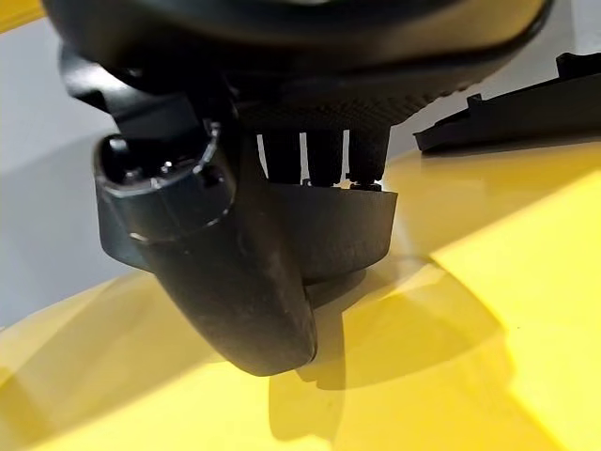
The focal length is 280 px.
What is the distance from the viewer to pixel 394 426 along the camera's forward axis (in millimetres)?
75

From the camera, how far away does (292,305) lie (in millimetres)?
78

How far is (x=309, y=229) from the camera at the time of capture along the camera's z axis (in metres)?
0.089

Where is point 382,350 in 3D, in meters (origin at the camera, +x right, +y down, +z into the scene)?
(0.029, 0.040, 0.098)

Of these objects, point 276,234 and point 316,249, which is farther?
point 316,249

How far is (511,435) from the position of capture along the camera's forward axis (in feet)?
0.209

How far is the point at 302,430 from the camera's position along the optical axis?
8.3 centimetres

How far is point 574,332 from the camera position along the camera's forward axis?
0.265 ft

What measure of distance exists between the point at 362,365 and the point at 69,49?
0.108m

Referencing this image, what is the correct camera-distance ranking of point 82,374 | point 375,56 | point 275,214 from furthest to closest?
point 82,374
point 275,214
point 375,56

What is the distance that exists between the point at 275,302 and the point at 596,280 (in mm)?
108

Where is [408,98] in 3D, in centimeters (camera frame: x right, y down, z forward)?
(2.4, -3.0, 6.2)

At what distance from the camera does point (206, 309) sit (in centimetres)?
6.9

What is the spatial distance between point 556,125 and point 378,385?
25.7 cm

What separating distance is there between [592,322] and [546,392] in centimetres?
3.0

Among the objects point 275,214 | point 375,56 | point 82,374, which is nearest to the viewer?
point 375,56

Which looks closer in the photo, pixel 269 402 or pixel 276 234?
pixel 276 234

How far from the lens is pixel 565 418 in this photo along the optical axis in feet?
0.206

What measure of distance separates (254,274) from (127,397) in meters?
0.110

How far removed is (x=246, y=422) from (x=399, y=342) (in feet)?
0.188

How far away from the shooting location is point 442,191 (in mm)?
226

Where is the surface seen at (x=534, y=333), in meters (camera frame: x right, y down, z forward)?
(0.071, 0.030, 0.085)

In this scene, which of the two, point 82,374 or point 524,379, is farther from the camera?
point 82,374
